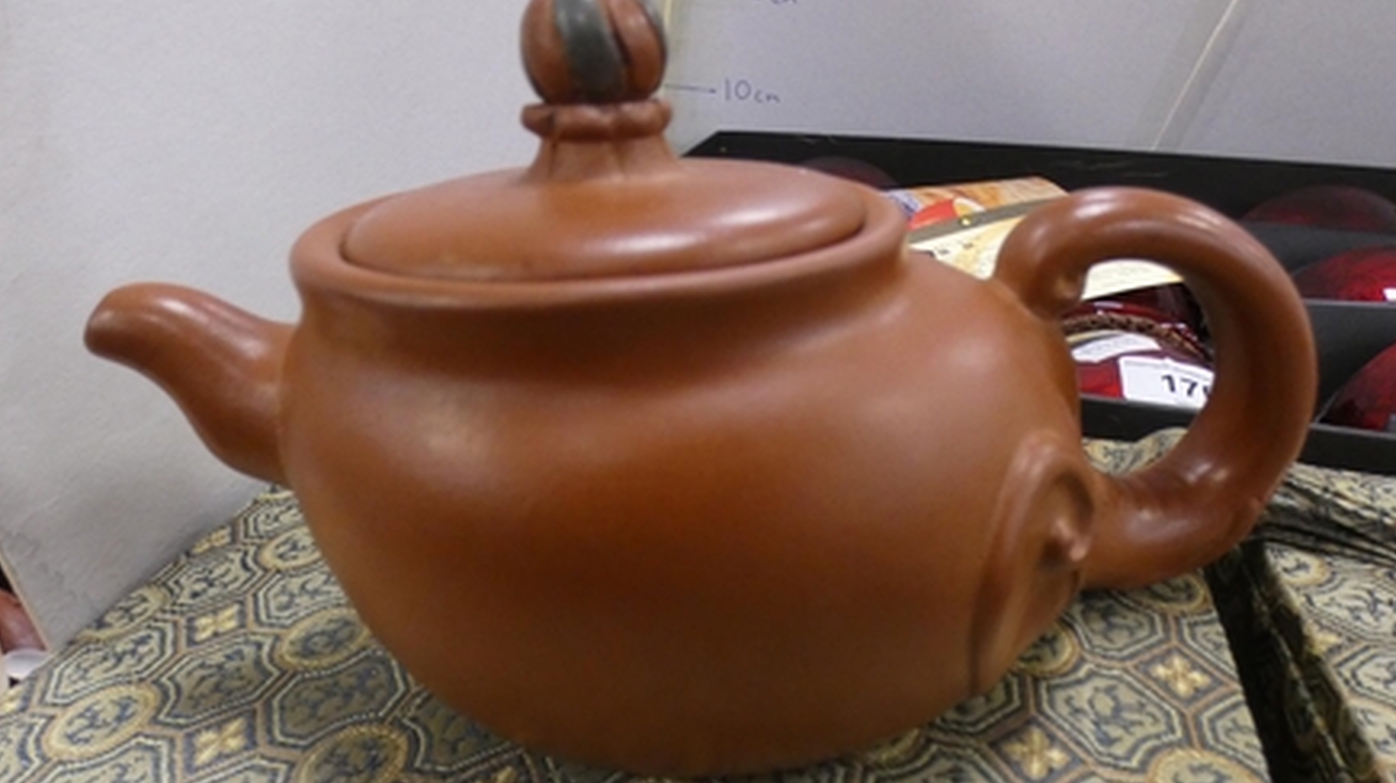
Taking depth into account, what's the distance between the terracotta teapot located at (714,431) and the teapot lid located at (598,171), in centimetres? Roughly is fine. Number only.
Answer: 5
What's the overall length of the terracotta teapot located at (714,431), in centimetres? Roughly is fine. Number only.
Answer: 18
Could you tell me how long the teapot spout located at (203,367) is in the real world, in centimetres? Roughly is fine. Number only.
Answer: 4
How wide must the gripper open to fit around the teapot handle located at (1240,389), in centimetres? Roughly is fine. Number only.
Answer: 5
